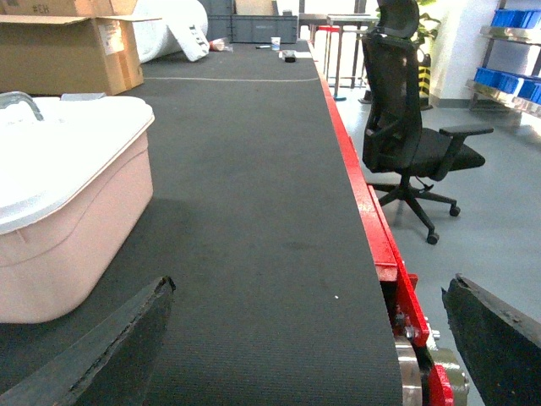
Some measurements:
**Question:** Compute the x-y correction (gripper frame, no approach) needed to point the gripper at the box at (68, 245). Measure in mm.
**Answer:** Aligning the claw with the box at (68, 245) in gripper coordinates takes 209 millimetres to the left and 122 millimetres down.

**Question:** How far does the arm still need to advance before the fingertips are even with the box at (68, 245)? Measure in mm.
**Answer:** Moving straight along its axis, the tool tip reaches the level of the box at (68, 245) after 182 millimetres.

